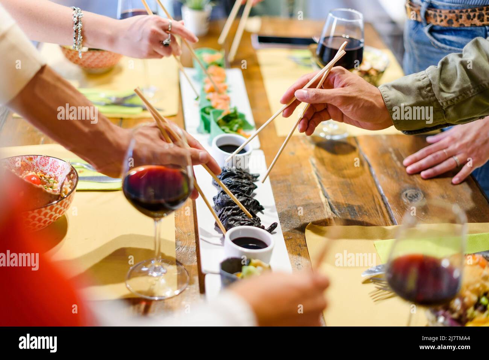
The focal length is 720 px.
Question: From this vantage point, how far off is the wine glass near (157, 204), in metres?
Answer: approximately 0.810 metres

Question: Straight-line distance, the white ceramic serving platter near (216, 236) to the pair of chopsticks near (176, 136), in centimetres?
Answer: approximately 15.3 centimetres

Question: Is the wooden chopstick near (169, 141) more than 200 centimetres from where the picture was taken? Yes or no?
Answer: no

